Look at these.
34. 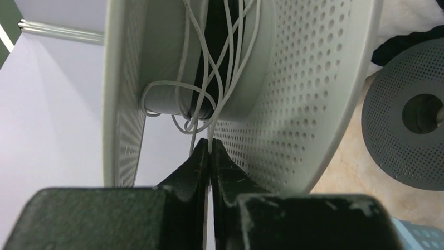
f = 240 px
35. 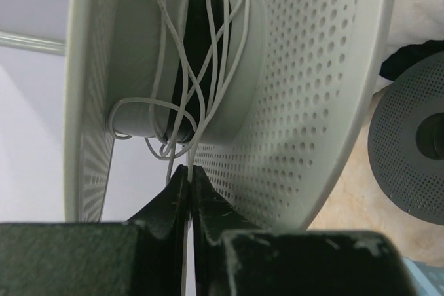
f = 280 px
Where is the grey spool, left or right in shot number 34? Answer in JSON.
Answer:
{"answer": "right"}
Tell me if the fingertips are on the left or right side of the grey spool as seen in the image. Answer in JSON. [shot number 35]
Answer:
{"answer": "left"}
